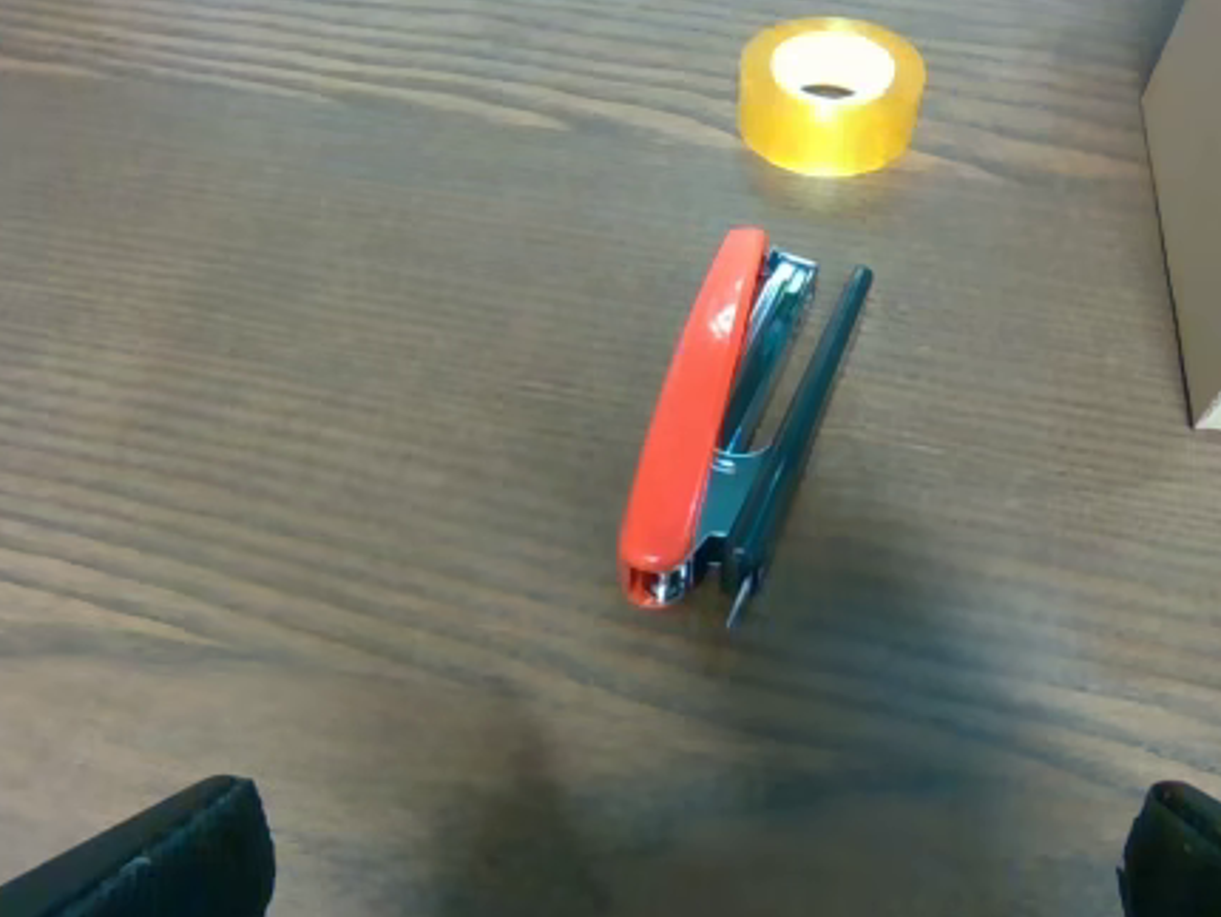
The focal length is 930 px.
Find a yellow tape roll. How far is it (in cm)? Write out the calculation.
Position in the image: (833, 72)
Endpoints: (739, 96), (921, 96)
Apparent size = 921 - 739 = 182 px
Real size ≈ 5.3 cm
Depth = focal length * real size / apparent size = 930 * 5.3 / 182 = 27.1 cm
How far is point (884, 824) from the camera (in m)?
0.180
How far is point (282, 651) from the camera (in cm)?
19.8
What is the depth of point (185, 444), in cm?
22.5
